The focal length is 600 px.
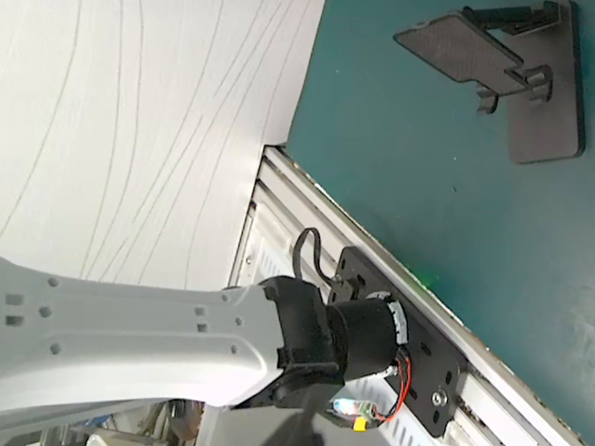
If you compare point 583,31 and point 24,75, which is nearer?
point 583,31

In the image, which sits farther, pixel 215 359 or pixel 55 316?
pixel 215 359

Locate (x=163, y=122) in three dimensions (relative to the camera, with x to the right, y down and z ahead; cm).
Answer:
(-13.9, -11.2, 78.1)

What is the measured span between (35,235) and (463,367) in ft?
1.632

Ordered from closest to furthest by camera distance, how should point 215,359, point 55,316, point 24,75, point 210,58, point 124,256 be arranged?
1. point 55,316
2. point 215,359
3. point 24,75
4. point 210,58
5. point 124,256

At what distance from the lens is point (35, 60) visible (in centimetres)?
70.5

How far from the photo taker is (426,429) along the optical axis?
54.4cm

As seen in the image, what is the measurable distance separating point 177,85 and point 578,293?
521mm

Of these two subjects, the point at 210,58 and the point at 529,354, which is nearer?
the point at 529,354

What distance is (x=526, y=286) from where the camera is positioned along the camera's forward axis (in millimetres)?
451

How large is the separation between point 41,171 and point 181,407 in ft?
1.290

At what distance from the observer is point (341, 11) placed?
0.691 m

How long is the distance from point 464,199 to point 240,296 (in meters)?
0.184

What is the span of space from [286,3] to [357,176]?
0.238 m

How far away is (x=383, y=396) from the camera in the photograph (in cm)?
58.5

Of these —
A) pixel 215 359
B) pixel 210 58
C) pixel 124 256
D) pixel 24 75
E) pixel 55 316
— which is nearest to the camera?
pixel 55 316

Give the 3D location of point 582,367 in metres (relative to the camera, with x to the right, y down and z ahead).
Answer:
(0.195, 0.100, 0.406)

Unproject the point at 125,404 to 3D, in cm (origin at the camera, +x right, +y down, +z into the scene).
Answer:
(-8.9, 9.6, 44.7)

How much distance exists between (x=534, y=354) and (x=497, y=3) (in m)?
0.270

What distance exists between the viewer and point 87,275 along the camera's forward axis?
84.5 cm

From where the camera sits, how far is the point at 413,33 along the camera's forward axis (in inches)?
15.04

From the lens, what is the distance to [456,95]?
521 millimetres

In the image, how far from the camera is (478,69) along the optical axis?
395 millimetres
